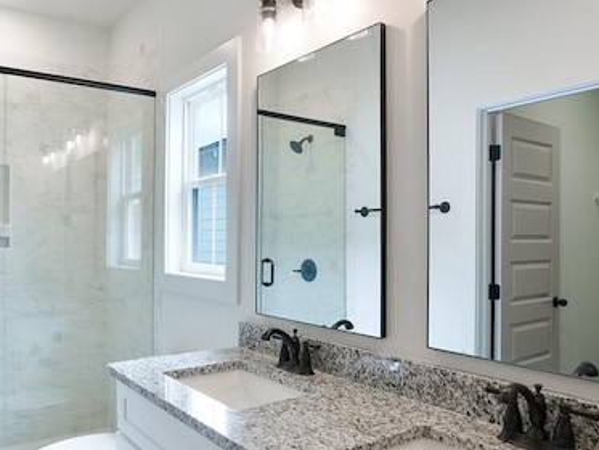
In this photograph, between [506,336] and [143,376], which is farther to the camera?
[143,376]

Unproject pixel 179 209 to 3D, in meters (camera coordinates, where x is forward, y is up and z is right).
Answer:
(2.56, 0.08, -0.63)

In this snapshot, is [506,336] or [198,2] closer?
[506,336]

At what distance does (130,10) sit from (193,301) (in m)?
1.79

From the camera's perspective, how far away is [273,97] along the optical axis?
1.91 m

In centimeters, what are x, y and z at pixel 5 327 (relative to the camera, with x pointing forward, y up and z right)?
(273, -60, -173)

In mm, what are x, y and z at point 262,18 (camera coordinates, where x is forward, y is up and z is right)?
(1852, 747, -144)

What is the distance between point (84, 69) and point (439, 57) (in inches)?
98.9

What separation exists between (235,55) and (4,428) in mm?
2420

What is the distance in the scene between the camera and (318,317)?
1.72 meters

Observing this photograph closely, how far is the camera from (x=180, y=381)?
1616 millimetres

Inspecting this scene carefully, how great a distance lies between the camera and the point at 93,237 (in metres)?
3.01

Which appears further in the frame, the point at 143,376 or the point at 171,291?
the point at 171,291

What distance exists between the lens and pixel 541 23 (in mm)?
1206

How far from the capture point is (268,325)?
190 centimetres

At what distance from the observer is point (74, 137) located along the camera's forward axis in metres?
2.94

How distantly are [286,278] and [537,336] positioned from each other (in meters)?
0.87

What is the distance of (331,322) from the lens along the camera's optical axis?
5.46ft

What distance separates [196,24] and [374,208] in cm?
137

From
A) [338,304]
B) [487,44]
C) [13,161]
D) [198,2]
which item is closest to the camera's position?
[487,44]

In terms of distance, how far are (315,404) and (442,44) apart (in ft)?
3.23

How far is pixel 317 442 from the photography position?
1.05 metres

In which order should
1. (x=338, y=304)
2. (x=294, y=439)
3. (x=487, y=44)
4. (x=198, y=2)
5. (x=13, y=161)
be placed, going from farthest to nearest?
1. (x=13, y=161)
2. (x=198, y=2)
3. (x=338, y=304)
4. (x=487, y=44)
5. (x=294, y=439)
